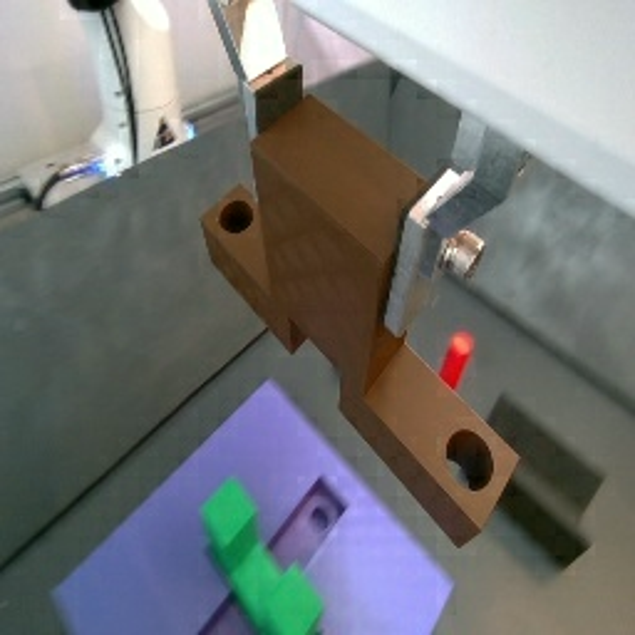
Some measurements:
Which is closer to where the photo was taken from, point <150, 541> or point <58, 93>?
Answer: point <150, 541>
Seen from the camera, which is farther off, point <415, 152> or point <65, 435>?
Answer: point <415, 152>
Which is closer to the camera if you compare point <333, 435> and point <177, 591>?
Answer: point <177, 591>
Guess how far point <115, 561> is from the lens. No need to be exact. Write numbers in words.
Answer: thirty-one centimetres
